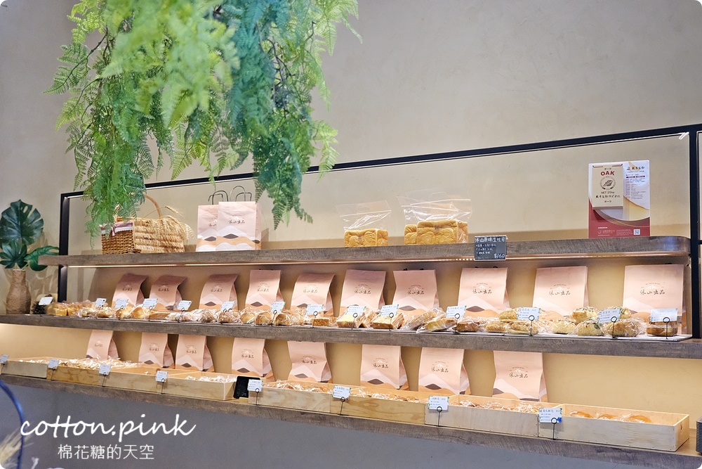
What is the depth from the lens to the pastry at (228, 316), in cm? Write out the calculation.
Edge pixels: (217, 317), (239, 315)
Physical size across the view ≈ 11.6 cm
Size in pixels = sqrt((239 - 217)^2 + (317 - 315)^2) = 22 px
Focal length ≈ 620 px
Distance = focal length * physical size / size in pixels = 620 * 11.6 / 22 = 326.9 cm
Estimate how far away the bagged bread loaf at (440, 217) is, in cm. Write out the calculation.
Edge pixels: (402, 207), (472, 207)
Physical size across the view ≈ 28.0 cm
Size in pixels = 472 - 402 = 70 px
Distance = focal length * physical size / size in pixels = 620 * 28.0 / 70 = 248.0 cm
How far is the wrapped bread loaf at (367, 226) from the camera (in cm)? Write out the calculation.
Edge pixels: (337, 211), (391, 211)
Physical size across the view ≈ 23.2 cm
Size in pixels = 391 - 337 = 54 px
Distance = focal length * physical size / size in pixels = 620 * 23.2 / 54 = 266.4 cm
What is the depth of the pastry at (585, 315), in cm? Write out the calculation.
Edge pixels: (571, 319), (595, 309)
Physical size across the view ≈ 10.4 cm
Size in pixels = sqrt((595 - 571)^2 + (319 - 309)^2) = 26 px
Distance = focal length * physical size / size in pixels = 620 * 10.4 / 26 = 248.0 cm
